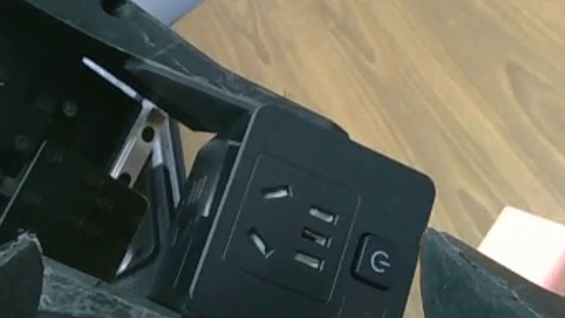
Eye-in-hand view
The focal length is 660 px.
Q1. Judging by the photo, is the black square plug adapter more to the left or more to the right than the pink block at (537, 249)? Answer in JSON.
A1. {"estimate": "left"}

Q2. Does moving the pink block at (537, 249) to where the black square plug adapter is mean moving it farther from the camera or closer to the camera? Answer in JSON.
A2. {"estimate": "closer"}

